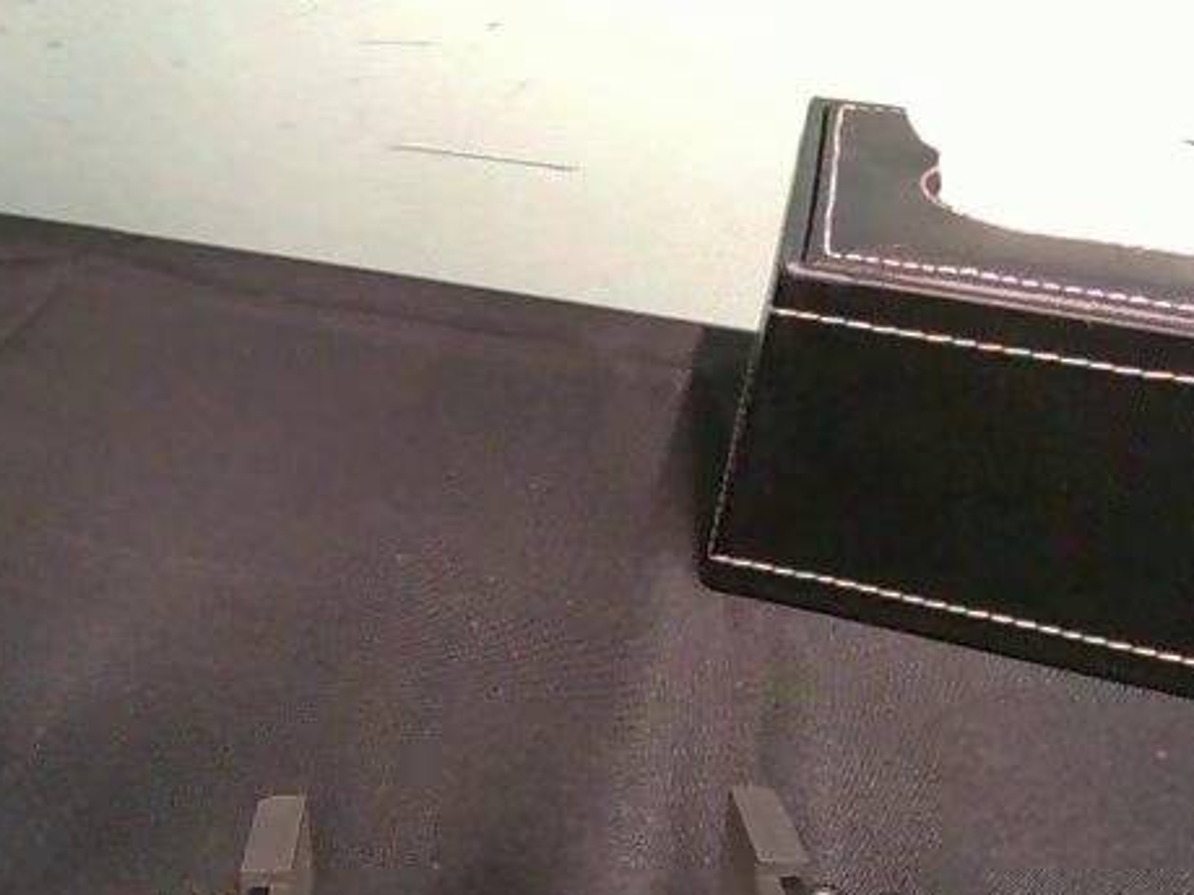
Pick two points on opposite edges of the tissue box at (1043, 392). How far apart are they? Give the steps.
Real size ≈ 10.0 cm
Opposite edges: (986, 646), (1078, 243)
Size in the image = sqrt((1078 - 986)^2 + (646 - 243)^2) = 413 px
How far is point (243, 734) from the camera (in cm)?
23.8
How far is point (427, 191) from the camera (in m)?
0.671
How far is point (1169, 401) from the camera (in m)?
0.210
